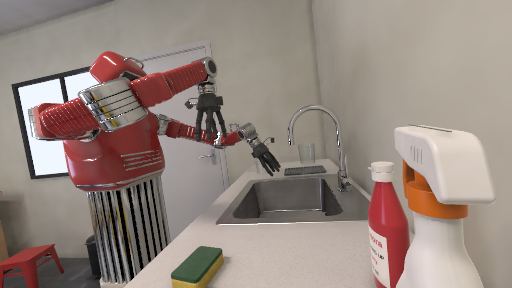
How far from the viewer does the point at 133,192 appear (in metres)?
0.764

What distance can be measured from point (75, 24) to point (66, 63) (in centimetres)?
40.4

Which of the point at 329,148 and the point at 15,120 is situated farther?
the point at 15,120

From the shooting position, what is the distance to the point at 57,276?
191.7 centimetres

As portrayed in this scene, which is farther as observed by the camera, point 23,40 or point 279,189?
point 23,40

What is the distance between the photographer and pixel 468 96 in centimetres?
27.4

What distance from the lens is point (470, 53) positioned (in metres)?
0.264

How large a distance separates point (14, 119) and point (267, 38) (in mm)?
2999

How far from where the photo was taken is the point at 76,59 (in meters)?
1.978

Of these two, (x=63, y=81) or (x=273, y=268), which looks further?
(x=63, y=81)

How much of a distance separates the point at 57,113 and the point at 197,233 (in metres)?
0.475

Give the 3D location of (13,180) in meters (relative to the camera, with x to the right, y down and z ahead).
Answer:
(-2.903, 0.437, 2.299)

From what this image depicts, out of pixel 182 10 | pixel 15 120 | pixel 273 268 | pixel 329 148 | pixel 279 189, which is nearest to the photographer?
pixel 273 268

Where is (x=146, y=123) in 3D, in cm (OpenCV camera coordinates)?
(-51.0, -9.5, 89.4)

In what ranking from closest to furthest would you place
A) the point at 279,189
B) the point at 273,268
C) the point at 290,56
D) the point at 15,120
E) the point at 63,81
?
the point at 273,268 → the point at 279,189 → the point at 290,56 → the point at 63,81 → the point at 15,120

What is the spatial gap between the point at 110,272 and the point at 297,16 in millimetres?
1950

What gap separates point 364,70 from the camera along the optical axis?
63.0 cm

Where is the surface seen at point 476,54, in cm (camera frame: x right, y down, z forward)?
(29.4, -11.9, 25.6)

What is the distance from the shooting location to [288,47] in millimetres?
1579

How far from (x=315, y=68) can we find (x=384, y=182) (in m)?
1.462

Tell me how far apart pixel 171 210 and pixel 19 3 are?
2.338 metres

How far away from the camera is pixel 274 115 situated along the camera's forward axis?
1650 mm

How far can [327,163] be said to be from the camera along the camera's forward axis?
1331mm
